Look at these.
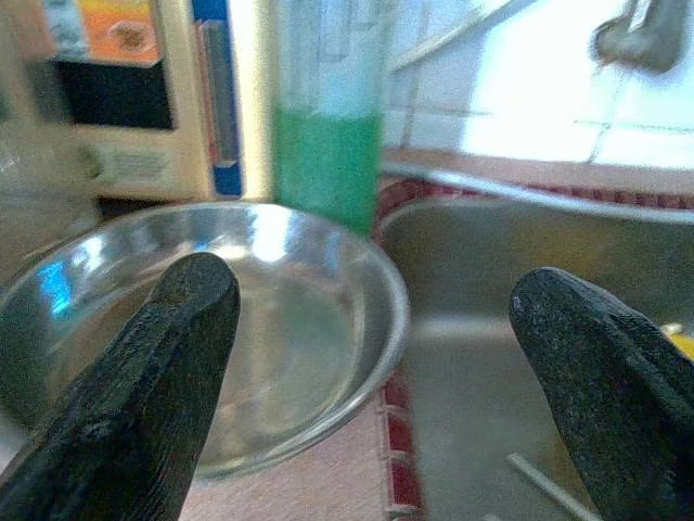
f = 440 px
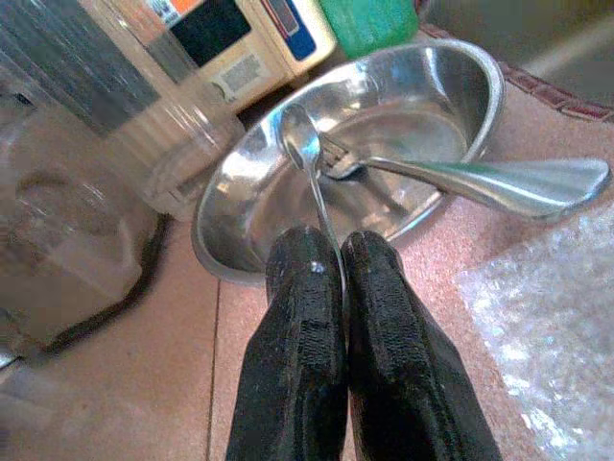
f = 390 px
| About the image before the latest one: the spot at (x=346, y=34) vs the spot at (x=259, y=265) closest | spot at (x=346, y=34) |
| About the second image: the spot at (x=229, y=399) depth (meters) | 0.16 |
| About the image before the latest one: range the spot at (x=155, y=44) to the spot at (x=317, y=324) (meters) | 0.15 |
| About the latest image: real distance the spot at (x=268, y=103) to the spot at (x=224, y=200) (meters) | 0.13 |
